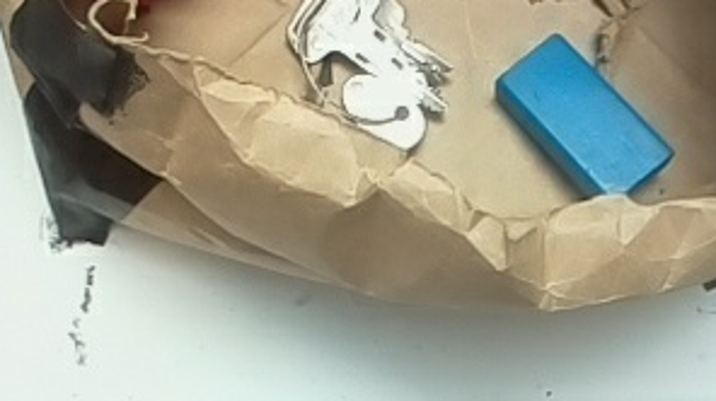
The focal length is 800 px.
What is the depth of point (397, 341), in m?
0.29
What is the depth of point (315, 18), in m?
0.29
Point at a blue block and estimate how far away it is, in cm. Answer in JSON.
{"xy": [559, 100], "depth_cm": 27.9}
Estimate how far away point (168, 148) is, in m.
0.21
